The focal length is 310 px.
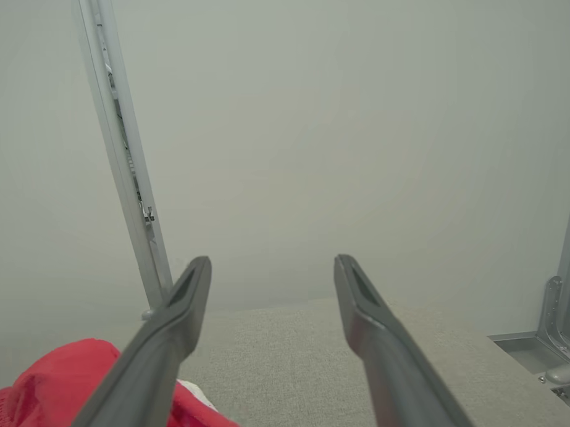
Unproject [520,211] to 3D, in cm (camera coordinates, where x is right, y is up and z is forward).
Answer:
(52.6, 0.4, 70.6)

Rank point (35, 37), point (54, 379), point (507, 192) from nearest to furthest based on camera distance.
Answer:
point (54, 379)
point (35, 37)
point (507, 192)

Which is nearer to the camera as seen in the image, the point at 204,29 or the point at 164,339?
the point at 164,339

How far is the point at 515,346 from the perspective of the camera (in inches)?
30.53

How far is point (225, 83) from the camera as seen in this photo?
60.2cm

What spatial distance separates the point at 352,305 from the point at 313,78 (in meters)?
0.601

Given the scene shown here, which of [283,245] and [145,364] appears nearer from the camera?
[145,364]

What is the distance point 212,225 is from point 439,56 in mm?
576

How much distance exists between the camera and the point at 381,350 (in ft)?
0.239

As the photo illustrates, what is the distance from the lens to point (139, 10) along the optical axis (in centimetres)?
55.7

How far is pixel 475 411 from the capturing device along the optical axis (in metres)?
0.256

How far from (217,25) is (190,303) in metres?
0.631

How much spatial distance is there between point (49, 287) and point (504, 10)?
1135 millimetres

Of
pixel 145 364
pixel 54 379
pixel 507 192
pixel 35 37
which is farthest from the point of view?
pixel 507 192

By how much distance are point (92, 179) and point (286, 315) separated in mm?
514

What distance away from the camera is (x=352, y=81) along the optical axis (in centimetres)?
61.3

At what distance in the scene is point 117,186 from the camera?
63.9cm

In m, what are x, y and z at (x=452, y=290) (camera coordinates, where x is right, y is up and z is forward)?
(0.402, -0.187, 0.757)

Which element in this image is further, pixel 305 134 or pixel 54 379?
pixel 305 134

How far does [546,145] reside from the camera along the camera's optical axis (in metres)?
0.664

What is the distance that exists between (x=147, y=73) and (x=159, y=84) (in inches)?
1.16

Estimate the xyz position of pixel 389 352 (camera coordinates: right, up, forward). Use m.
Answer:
(0.024, -0.032, 0.072)

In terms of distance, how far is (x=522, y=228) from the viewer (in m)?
0.718
